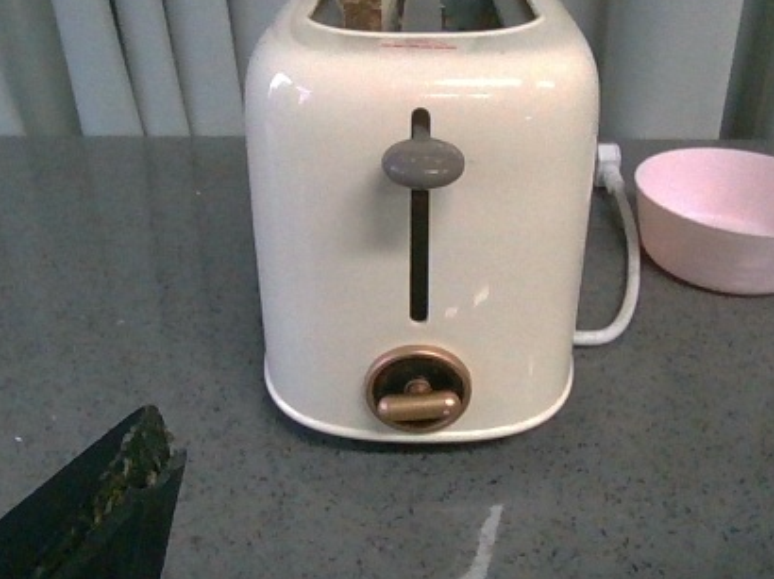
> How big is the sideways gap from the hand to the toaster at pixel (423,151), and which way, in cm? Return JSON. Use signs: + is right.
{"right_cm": -0.4}
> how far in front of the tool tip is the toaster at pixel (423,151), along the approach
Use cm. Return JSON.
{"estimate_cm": 12.8}
